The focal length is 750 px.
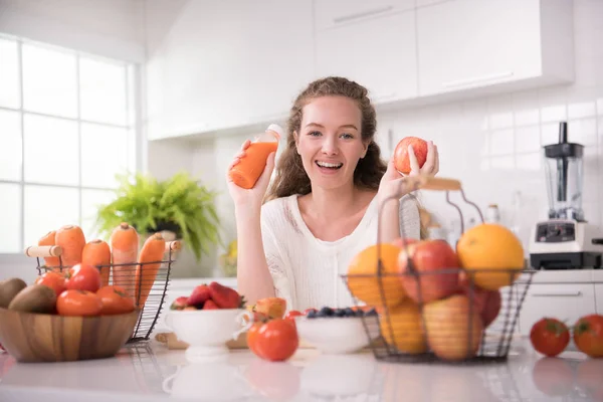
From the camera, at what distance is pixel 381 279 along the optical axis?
1.02 meters

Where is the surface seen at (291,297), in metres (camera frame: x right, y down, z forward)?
(-0.03, 0.30, 2.28)

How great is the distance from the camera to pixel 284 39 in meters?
4.17

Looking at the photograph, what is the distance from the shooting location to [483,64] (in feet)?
11.1

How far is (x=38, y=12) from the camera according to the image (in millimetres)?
4207

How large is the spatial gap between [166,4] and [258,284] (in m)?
3.07

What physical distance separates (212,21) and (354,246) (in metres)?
2.64

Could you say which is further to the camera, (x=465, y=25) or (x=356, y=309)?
(x=465, y=25)

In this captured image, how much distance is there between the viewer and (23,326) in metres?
1.23

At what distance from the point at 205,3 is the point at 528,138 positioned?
2.11 metres

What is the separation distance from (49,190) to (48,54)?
31.5 inches

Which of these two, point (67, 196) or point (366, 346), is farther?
point (67, 196)

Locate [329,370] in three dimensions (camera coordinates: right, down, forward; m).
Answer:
(0.04, 0.24, 1.06)

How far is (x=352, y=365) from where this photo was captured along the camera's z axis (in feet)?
3.61

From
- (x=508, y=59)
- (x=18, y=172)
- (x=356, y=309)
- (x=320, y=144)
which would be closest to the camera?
(x=356, y=309)

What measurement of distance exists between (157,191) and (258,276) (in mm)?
2428

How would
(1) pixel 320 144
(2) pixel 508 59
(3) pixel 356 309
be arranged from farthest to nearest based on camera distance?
(2) pixel 508 59 > (1) pixel 320 144 > (3) pixel 356 309

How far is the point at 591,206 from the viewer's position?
3467 millimetres

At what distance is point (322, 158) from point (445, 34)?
61.3 inches

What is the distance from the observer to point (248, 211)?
6.97ft

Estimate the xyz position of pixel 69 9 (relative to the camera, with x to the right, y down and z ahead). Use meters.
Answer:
(-1.36, -1.12, 4.38)

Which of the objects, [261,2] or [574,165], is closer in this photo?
[574,165]

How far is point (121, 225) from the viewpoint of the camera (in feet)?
4.89
